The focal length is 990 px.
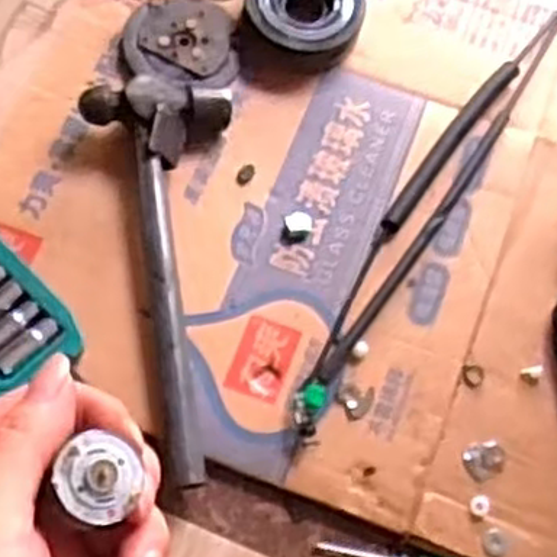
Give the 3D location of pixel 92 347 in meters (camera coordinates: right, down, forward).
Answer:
(-0.140, 0.052, 0.741)

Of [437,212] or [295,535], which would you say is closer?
[295,535]

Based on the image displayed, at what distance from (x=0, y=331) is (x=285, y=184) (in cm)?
26.0

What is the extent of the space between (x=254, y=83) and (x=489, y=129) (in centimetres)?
20.6

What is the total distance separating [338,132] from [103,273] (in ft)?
0.775

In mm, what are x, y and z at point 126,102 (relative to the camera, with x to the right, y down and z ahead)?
(-121, -140, 789)

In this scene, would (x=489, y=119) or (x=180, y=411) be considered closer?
(x=180, y=411)

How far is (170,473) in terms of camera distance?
2.339 ft

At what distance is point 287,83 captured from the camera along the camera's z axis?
33.92 inches

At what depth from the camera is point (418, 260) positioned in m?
0.797

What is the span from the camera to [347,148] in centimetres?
84.2

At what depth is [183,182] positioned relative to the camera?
2.669 ft

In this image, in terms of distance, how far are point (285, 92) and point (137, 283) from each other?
0.221 m

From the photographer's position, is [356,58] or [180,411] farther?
[356,58]

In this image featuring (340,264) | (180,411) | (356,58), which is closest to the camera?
(180,411)

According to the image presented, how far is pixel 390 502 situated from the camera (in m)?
0.726

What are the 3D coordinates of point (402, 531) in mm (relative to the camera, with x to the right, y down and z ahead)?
(91, 186, 721)

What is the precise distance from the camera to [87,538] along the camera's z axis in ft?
1.093

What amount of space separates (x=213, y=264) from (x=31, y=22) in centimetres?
27.9

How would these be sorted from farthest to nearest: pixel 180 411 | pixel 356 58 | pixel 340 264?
pixel 356 58, pixel 340 264, pixel 180 411

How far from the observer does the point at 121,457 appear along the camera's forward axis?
11.75 inches

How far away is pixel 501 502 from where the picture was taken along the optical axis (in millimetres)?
732

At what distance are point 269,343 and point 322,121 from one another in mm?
209
